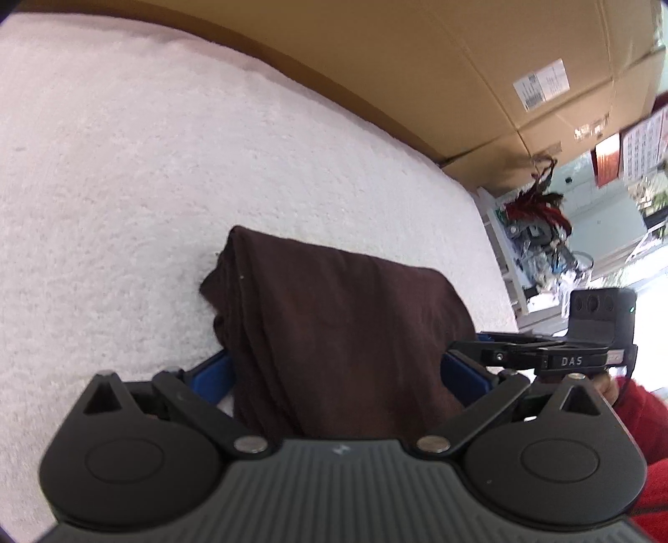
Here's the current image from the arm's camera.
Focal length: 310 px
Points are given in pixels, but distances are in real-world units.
(1) Point (175,163) is how far from point (160,272)?
Solution: 6.6 cm
(2) I need to know which is nearer the camera, point (295,114) or point (399,177).
Solution: point (295,114)
(3) Give an estimate of the distance between point (100,409) and point (399,177).
Solution: 33.6 cm
(4) Depth ordering question: point (175,163) in front of point (390,152) relative to the camera? True or false?
Solution: true
(5) How far back from the lens is point (160,272)?
Solution: 12.5 cm
(6) Can you tell how far point (553,390) is from the camera?
Solution: 8.0 cm
